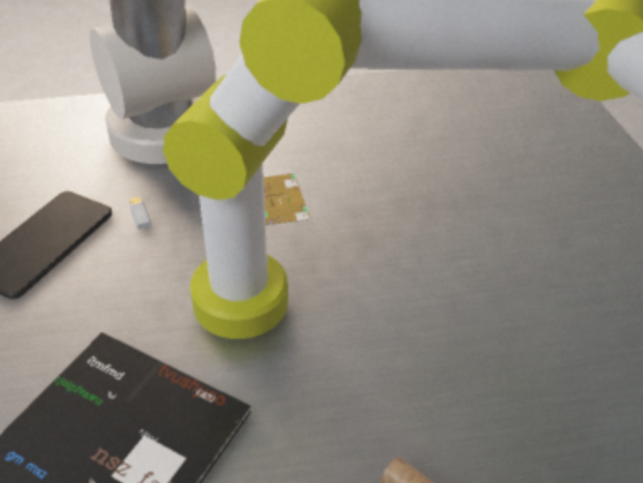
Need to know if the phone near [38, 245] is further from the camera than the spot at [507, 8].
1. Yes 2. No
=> 1.
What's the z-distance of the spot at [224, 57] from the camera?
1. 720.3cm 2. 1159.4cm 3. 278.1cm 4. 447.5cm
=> 3.
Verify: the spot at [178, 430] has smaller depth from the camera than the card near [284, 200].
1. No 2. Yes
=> 2.
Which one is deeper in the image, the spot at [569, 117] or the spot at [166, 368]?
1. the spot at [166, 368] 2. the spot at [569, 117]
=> 2.
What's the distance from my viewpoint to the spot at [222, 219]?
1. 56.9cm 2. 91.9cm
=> 1.
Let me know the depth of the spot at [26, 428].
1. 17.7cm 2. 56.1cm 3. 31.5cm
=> 2.
